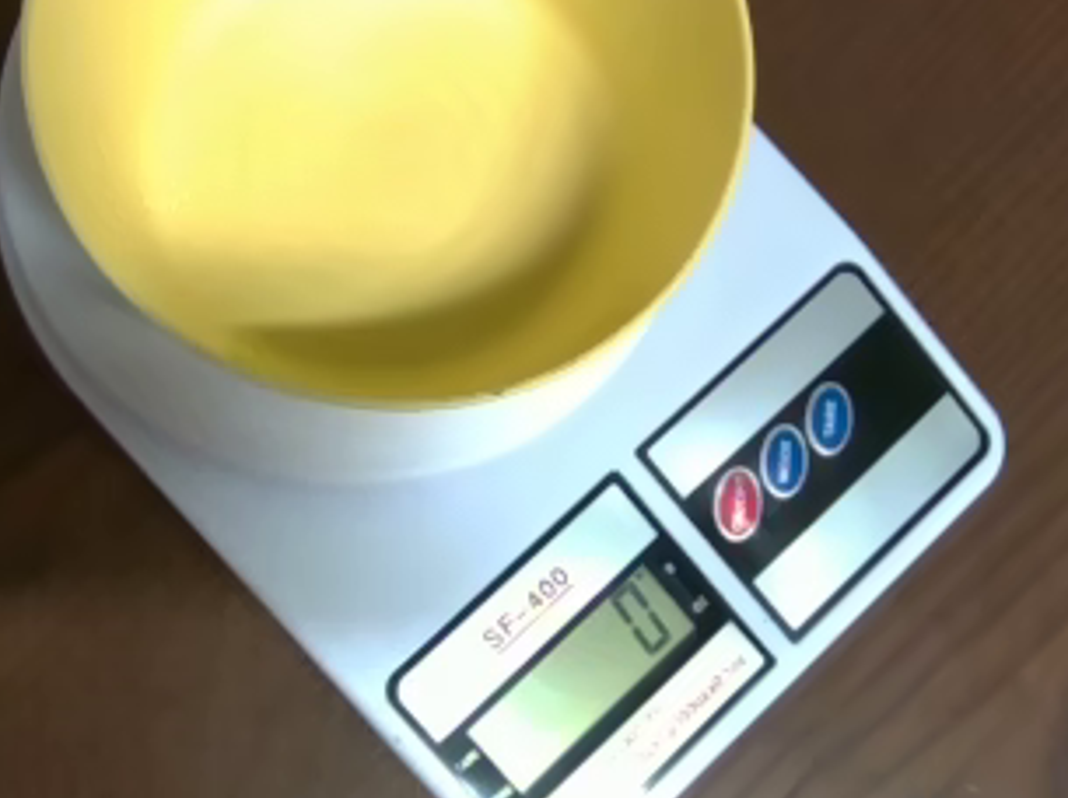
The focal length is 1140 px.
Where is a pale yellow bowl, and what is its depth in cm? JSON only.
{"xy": [393, 89], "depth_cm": 23.0}
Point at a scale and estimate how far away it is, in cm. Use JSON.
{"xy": [555, 603], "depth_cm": 24.0}
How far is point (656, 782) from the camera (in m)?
0.24
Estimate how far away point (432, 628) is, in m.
0.23
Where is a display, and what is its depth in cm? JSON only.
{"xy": [635, 631], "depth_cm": 24.3}
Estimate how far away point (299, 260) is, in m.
0.22
